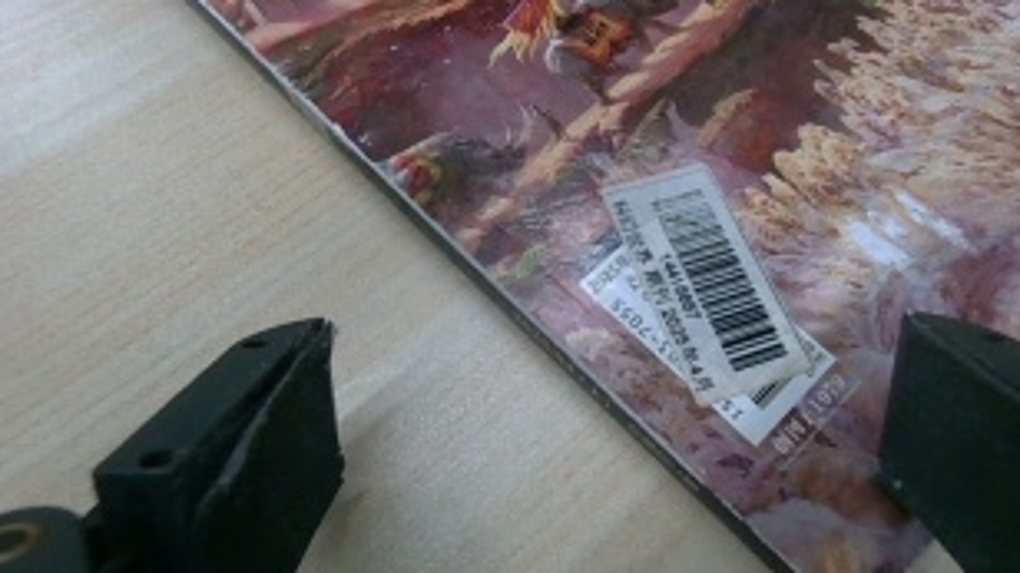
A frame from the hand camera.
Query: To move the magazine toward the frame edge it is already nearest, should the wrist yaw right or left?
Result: Left.
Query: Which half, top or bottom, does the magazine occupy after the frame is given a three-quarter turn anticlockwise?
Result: Bottom.
